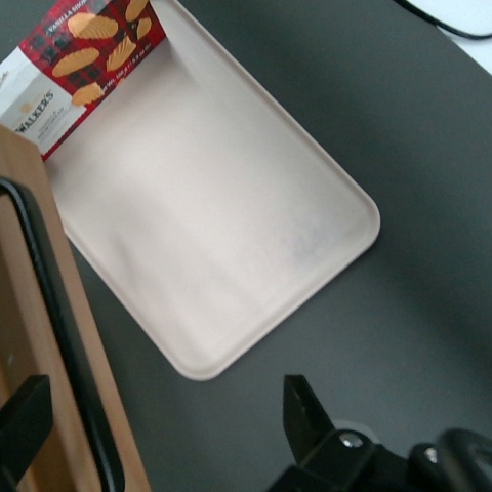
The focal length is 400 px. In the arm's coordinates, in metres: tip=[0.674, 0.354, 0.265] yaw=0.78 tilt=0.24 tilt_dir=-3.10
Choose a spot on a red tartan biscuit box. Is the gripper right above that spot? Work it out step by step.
Red tartan biscuit box: at (88, 43)
Where the gripper would land: (226, 302)
Offset right in the picture ≈ -0.119 m
Offset up in the picture ≈ 0.255 m
Picture right, in the arm's axes = (cos(yaw), sin(yaw)) = (cos(0.78), sin(0.78)) = (0.711, 0.703)
Picture up, in the arm's axes = (-sin(yaw), cos(yaw)) = (-0.703, 0.711)
Move = offset right × picture right + offset up × picture up = -0.119 × (0.711, 0.703) + 0.255 × (-0.703, 0.711) = (-0.264, 0.098) m
Goal = tip + move = (0.674, 0.354) + (-0.264, 0.098) = (0.410, 0.452) m
Length of the move = √((-0.264)² + 0.098²) = 0.282 m
Lined up (within 0.02 m)? 0.282 ≥ 0.02, so no
